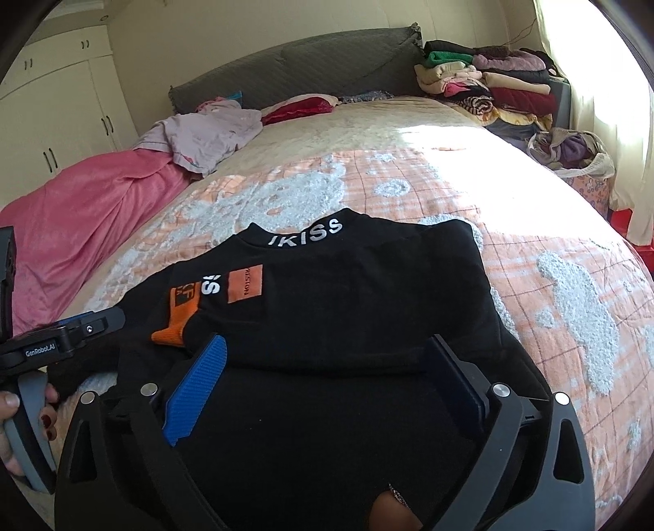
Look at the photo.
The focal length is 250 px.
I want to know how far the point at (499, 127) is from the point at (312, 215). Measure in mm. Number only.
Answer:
1411
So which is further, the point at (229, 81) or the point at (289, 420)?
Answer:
point at (229, 81)
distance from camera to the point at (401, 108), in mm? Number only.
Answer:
986
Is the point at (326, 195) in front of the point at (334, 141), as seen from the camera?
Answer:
yes
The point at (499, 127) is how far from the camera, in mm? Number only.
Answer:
1011
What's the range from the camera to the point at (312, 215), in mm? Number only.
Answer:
363
